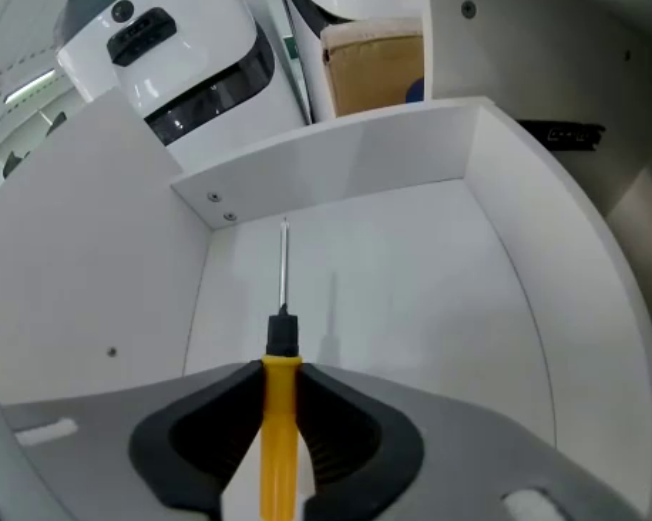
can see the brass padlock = 0
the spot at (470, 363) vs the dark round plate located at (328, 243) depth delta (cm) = no dark round plate in this image
